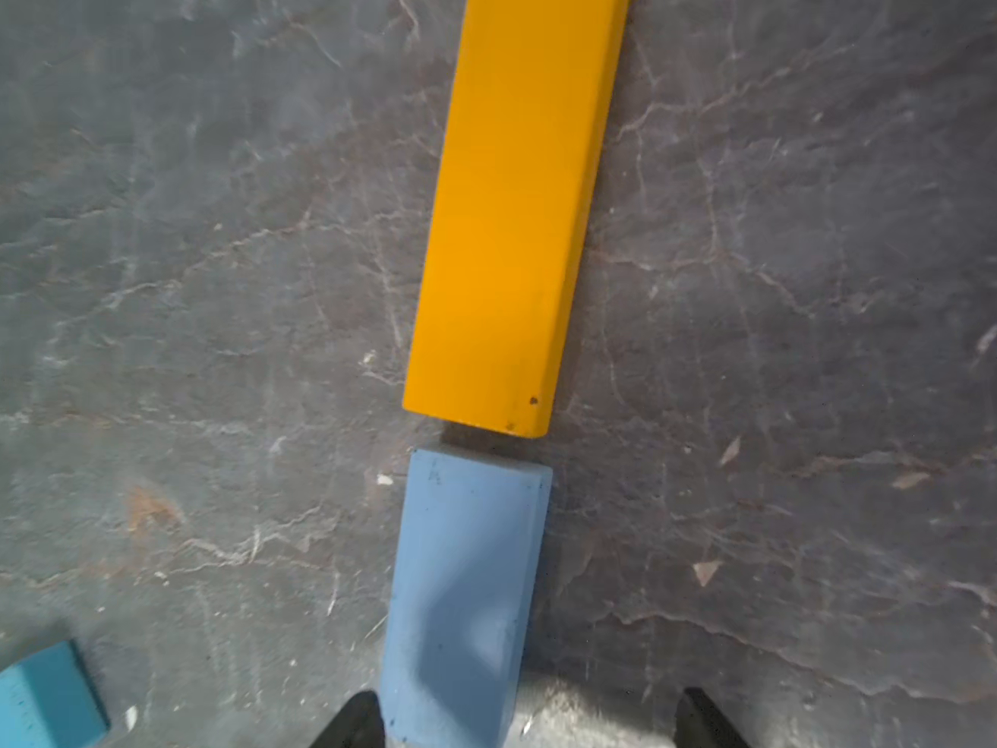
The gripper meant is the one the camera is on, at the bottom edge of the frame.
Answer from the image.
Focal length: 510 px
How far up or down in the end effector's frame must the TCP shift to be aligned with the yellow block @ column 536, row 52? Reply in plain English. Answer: Move the gripper 10.6 centimetres up.
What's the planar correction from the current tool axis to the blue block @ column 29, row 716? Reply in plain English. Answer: The gripper should go 13.8 centimetres left and 3.7 centimetres down.
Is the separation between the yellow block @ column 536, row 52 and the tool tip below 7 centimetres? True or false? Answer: False
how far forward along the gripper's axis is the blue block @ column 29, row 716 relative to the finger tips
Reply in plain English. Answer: Roughly 2.9 centimetres.
